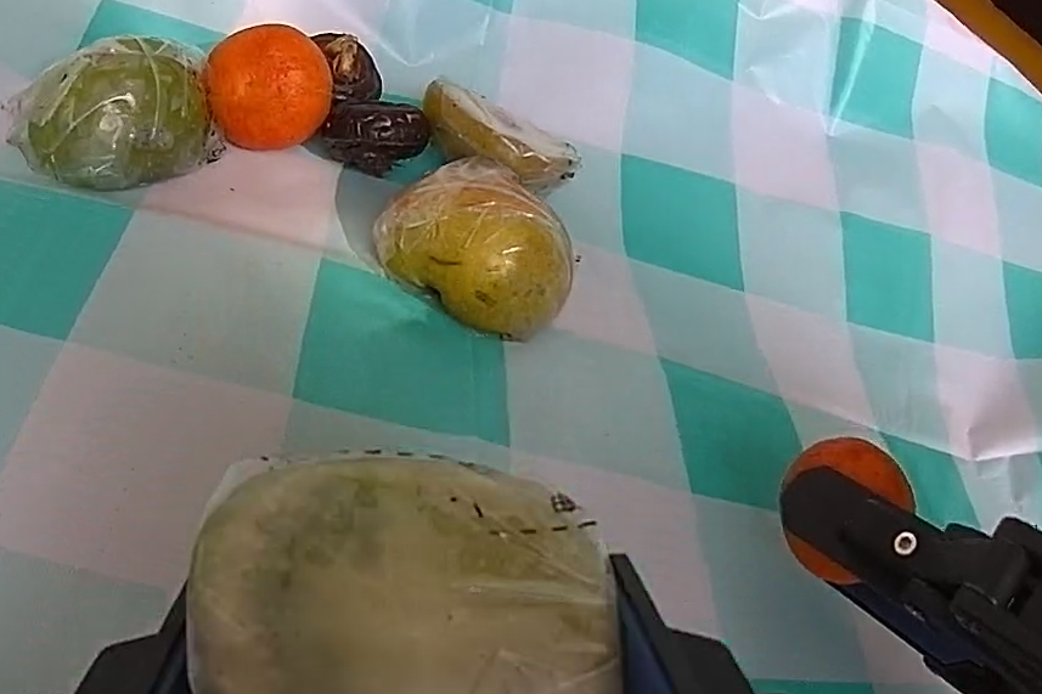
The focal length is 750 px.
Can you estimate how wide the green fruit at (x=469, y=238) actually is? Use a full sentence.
The physical width of the green fruit at (x=469, y=238) comes out to 5.8 cm.
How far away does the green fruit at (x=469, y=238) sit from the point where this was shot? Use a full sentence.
The camera sees the green fruit at (x=469, y=238) at a depth of 20.6 cm.
